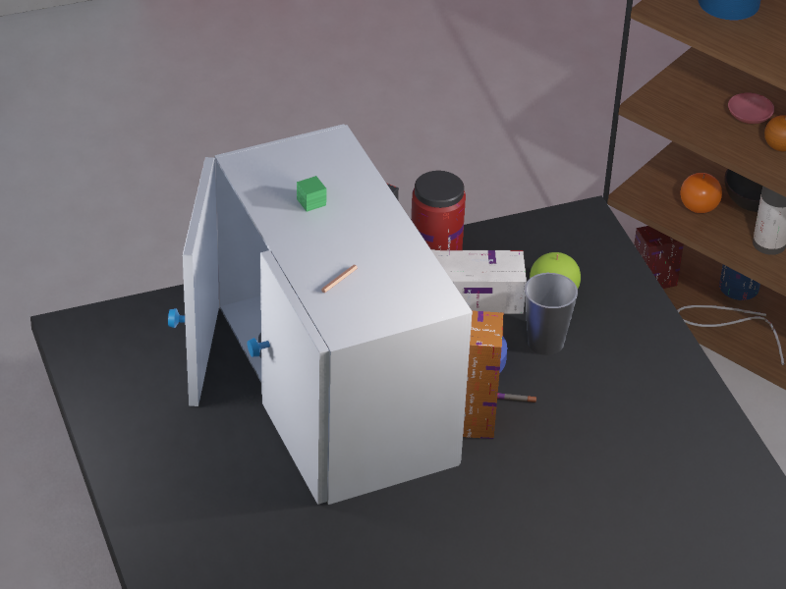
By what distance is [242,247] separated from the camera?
339.8cm

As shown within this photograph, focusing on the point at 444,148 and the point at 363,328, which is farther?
the point at 444,148

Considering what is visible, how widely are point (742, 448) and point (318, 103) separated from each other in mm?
2053

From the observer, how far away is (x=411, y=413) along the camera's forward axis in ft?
10.226

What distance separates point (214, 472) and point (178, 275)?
1.492 m

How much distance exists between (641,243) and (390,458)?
5.098 feet

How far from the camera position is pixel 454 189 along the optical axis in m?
3.472

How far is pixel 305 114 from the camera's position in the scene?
5071mm

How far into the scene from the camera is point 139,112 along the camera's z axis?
16.593 feet

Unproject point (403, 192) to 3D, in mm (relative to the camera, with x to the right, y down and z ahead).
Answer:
(22, -220, 4878)

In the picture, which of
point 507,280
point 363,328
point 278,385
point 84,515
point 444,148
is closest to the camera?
point 363,328

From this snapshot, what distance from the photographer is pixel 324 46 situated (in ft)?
17.265

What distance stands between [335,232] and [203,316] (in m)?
0.265

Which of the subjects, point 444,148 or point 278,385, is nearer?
point 278,385

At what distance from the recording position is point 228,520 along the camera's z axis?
10.309 feet

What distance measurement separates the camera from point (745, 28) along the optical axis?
4.169 metres

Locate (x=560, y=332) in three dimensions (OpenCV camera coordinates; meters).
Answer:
(0.250, 0.057, 3.376)
